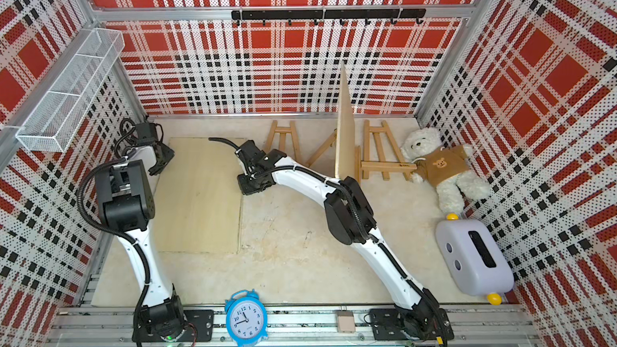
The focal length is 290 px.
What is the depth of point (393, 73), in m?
1.131
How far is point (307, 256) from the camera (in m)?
0.870
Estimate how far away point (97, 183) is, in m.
0.582
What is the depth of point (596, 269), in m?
0.602
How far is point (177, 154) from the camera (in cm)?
109.9
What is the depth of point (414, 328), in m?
0.647
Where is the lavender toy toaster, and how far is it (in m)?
(472, 255), 0.773 m
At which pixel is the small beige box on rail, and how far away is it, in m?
(345, 319), 0.747 m
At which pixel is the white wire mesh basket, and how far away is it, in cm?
(52, 127), 69.2 cm
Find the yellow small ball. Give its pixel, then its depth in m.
(494, 299), 0.741 m
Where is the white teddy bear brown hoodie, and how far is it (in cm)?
(446, 168), 96.9 cm
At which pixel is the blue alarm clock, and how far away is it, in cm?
(246, 314), 74.7 cm
